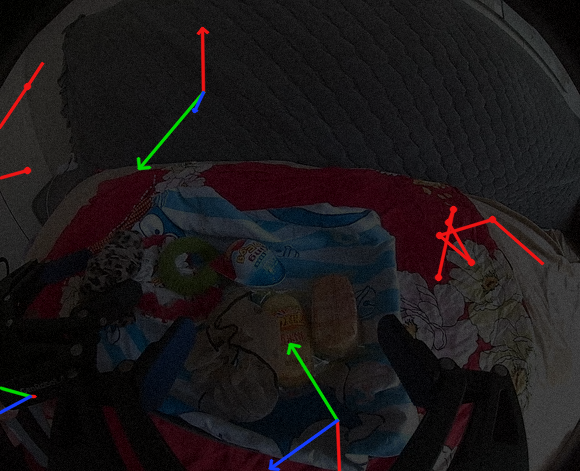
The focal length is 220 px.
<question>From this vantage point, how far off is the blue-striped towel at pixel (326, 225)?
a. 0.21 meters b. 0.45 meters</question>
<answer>a. 0.21 meters</answer>
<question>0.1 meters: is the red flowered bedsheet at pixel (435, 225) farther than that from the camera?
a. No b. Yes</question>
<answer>b. Yes</answer>
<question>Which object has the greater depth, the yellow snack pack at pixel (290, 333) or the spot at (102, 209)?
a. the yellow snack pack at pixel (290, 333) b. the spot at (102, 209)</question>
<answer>b. the spot at (102, 209)</answer>
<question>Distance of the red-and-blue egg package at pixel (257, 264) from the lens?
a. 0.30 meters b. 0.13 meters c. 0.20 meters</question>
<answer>c. 0.20 meters</answer>
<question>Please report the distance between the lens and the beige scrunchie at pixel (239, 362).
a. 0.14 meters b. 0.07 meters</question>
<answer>a. 0.14 meters</answer>
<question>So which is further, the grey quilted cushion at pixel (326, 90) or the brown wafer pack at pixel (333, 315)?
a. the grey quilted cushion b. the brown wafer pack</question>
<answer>a. the grey quilted cushion</answer>
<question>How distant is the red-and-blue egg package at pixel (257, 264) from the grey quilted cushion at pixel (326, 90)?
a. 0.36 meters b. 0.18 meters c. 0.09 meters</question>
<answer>a. 0.36 meters</answer>
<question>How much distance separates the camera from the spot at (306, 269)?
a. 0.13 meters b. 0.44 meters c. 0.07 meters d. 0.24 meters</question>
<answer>d. 0.24 meters</answer>
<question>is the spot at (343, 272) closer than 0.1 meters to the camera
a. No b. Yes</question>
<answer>a. No</answer>
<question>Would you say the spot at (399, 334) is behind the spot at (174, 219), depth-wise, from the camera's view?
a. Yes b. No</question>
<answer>b. No</answer>
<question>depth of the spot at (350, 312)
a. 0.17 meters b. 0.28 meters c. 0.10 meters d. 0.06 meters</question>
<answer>a. 0.17 meters</answer>
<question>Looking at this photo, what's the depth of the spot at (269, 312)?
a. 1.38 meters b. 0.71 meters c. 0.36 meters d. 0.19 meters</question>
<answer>d. 0.19 meters</answer>
